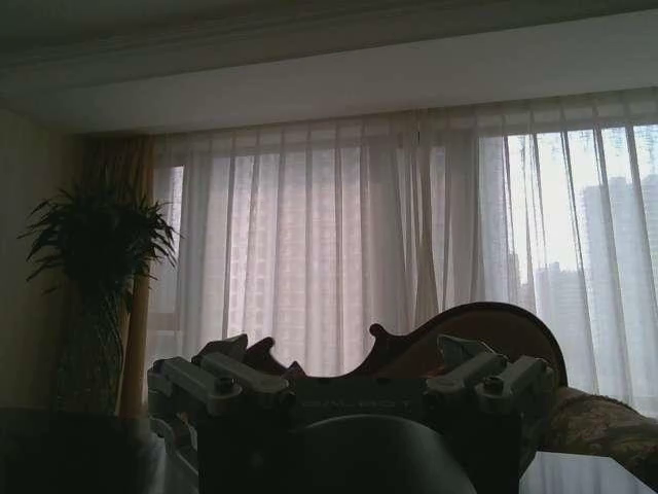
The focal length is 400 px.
1. Which has more distance from the camera: point 114,281 or point 285,132?
point 285,132
2. Which has more distance from the camera: point 103,135 or point 126,225?
point 103,135
3. Which has more distance from the camera: point 386,43 or point 365,140?
point 365,140
4. Please estimate how far point 33,103 lies from point 386,43.
209 cm
